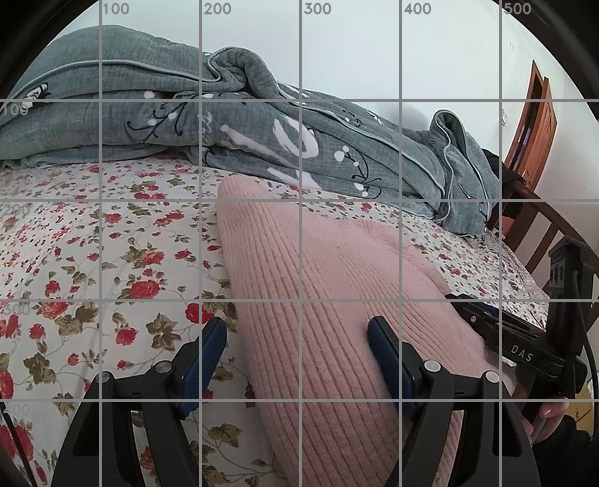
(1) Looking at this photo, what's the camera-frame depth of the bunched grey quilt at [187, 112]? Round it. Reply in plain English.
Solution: 27 centimeters.
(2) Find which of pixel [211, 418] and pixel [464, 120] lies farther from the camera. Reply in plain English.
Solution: Pixel [464, 120] is further.
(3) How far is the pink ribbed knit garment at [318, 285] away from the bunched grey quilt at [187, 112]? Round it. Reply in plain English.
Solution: That's roughly 34 centimeters.
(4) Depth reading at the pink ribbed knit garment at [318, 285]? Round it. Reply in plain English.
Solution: Its depth is about 12 centimeters.
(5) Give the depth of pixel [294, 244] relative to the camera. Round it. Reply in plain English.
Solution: Looks like 14 centimeters.
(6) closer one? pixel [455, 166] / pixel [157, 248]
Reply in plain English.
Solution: It's pixel [157, 248].
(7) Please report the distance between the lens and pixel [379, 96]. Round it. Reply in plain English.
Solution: Depth: 63 centimeters.
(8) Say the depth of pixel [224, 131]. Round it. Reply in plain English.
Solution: It's about 31 centimeters away.
